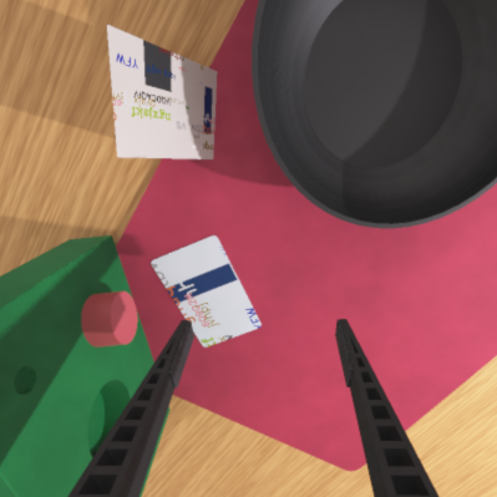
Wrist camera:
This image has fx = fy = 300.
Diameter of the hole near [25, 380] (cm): 1
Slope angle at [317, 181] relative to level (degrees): 54
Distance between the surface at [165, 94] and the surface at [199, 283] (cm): 13
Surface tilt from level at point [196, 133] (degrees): 61
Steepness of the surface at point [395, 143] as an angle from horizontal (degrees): 0
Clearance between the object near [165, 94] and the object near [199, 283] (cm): 5
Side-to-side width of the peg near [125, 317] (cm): 3
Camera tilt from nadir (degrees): 19
